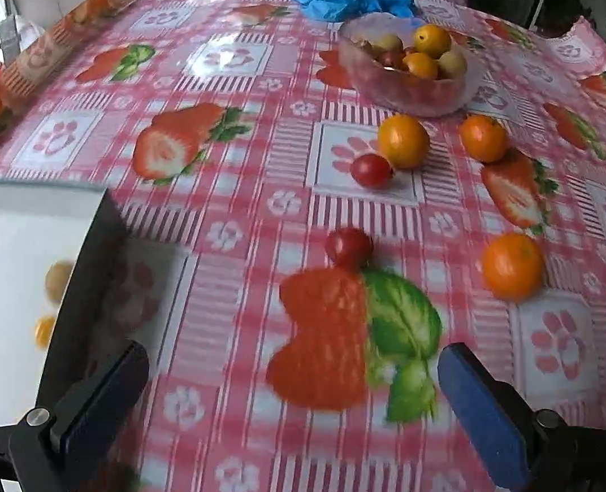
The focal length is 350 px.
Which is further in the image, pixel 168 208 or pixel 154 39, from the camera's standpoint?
pixel 154 39

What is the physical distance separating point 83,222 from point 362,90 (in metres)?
0.225

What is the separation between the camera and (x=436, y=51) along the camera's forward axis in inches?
10.05

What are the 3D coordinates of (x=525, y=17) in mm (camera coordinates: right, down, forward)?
(1131, -1140, 1203)

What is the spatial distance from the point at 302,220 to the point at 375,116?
0.388ft

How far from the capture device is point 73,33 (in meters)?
0.320

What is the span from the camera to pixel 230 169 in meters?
0.220

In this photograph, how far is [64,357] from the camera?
128 mm

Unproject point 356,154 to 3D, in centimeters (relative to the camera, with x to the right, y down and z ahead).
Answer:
(3.7, -6.3, 23.3)

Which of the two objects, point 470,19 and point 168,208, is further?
point 470,19

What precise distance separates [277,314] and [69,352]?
0.348 ft

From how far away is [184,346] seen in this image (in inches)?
6.26

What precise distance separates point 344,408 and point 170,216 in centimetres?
14.4

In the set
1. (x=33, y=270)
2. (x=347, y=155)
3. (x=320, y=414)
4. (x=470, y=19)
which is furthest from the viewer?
(x=470, y=19)

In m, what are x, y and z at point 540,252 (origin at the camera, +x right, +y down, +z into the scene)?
(0.132, 0.004, 0.162)

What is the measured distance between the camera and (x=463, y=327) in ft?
0.563

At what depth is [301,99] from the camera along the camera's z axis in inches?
10.38

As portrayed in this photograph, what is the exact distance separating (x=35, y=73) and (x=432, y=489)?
0.507 metres

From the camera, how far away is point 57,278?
146 mm

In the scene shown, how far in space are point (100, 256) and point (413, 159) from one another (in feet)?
0.636

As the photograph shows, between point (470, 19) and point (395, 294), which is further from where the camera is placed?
point (470, 19)

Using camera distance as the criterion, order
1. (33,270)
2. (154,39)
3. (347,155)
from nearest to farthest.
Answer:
(33,270) < (347,155) < (154,39)

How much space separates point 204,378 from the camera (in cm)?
15.2
